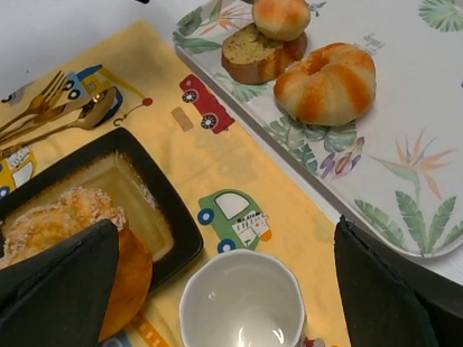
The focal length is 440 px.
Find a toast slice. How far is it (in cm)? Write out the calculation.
Pixel: (256, 58)
Edges: (222, 49), (294, 62)
Apparent size = sqrt((294 - 222)^2 + (62 - 49)^2) = 73 px
Physical size: about 8.8 cm
Depth = focal length * physical size / apparent size = 440 * 8.8 / 73 = 53.0 cm
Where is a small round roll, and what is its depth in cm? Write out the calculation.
Pixel: (283, 18)
Edges: (255, 23), (309, 14)
Apparent size = sqrt((309 - 255)^2 + (23 - 14)^2) = 55 px
Physical size: about 6.3 cm
Depth = focal length * physical size / apparent size = 440 * 6.3 / 55 = 50.4 cm
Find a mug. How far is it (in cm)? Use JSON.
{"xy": [242, 316], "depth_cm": 36.5}
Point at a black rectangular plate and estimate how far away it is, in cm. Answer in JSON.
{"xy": [118, 141], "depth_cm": 49.3}
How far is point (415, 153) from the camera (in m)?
0.439
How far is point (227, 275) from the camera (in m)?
0.315
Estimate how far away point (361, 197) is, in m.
0.426
